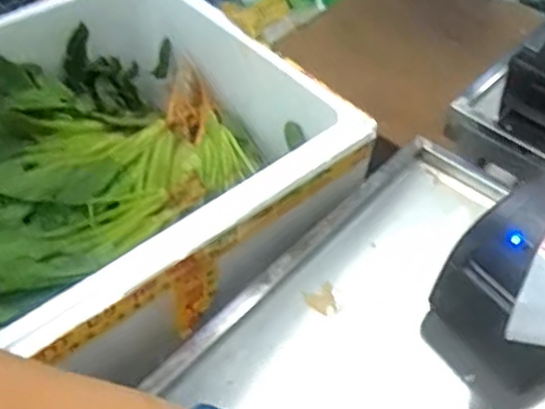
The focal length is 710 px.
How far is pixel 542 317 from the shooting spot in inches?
25.15

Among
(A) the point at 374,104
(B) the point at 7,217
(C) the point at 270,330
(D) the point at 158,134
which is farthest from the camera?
(A) the point at 374,104

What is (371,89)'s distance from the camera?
54.73 inches

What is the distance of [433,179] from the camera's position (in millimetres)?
950

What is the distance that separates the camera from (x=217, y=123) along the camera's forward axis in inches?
38.02

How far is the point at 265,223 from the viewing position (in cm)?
77.5

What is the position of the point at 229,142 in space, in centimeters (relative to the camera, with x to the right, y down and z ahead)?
(-5.7, -8.2, 94.5)

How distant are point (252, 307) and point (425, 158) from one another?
1.102 feet

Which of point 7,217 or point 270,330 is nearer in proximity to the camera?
point 270,330

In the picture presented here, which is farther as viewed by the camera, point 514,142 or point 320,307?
point 514,142

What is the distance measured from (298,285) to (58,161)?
35.3cm

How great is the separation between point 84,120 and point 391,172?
0.417m

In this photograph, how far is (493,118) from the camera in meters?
1.023

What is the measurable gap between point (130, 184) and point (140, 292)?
0.238m

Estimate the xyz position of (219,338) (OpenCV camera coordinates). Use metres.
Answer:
(-0.056, 0.141, 0.746)

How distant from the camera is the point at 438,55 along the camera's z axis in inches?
54.49

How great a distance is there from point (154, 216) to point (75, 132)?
189 mm

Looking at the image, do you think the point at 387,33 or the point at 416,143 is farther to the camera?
the point at 387,33

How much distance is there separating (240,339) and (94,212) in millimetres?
245

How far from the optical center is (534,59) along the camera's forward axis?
3.011 ft

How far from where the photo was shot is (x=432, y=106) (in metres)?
1.340

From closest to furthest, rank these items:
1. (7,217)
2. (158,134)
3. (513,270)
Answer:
(513,270) → (7,217) → (158,134)

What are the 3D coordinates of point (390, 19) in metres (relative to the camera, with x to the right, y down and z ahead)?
(0.242, -0.379, 1.456)
